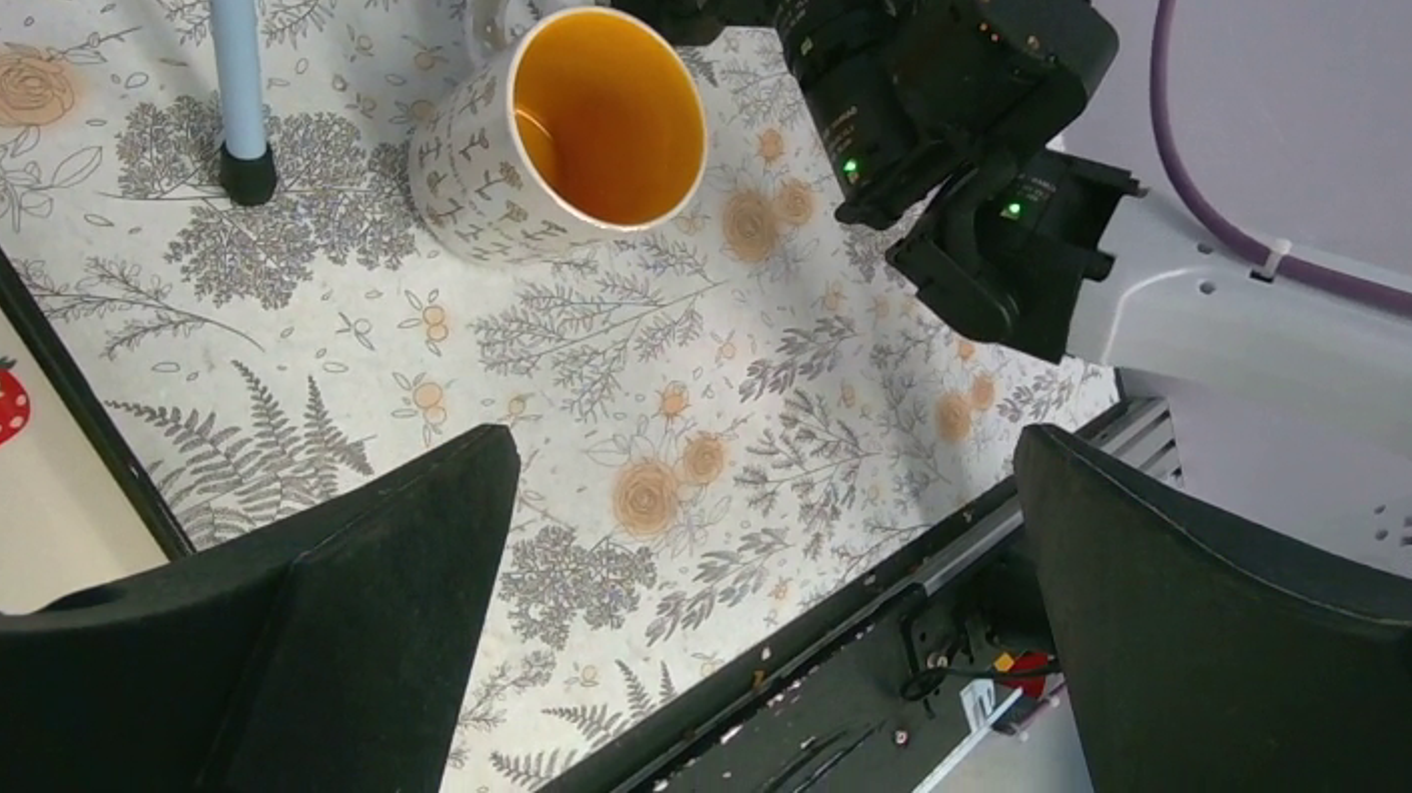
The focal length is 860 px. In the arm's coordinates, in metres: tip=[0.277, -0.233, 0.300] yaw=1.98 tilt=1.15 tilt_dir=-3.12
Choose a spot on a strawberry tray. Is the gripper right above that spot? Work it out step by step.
Strawberry tray: pixel (51, 517)
Spot straight below the gripper: (337, 433)
Gap right in the image ≈ -0.092 m
Gap up in the image ≈ -0.030 m
Image right, in the arm's axes = (cos(yaw), sin(yaw)) = (cos(1.98), sin(1.98)) = (-0.398, 0.917)
Image up, in the arm's axes = (-sin(yaw), cos(yaw)) = (-0.917, -0.398)
Move = gap right * image right + gap up * image up = -0.092 * (-0.398, 0.917) + (-0.030) * (-0.917, -0.398) = (0.064, -0.072) m
New position = tip + move = (0.277, -0.233) + (0.064, -0.072) = (0.341, -0.305) m
Length of the move = sqrt(0.064^2 + (-0.072)^2) = 0.096 m
Lined up (within 0.02 m)? 0.096 >= 0.02, so no
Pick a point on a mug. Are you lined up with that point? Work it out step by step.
Mug: pixel (557, 103)
Spot straight below the gripper: (337, 433)
Gap right in the image ≈ 0.071 m
Gap up in the image ≈ 0.152 m
Image right, in the arm's axes = (cos(yaw), sin(yaw)) = (cos(1.98), sin(1.98)) = (-0.398, 0.917)
Image up, in the arm's axes = (-sin(yaw), cos(yaw)) = (-0.917, -0.398)
Move = gap right * image right + gap up * image up = 0.071 * (-0.398, 0.917) + 0.152 * (-0.917, -0.398) = (-0.168, 0.005) m
New position = tip + move = (0.277, -0.233) + (-0.168, 0.005) = (0.109, -0.228) m
Length of the move = sqrt((-0.168)^2 + 0.005^2) = 0.168 m
Lined up (within 0.02 m)? 0.168 >= 0.02, so no
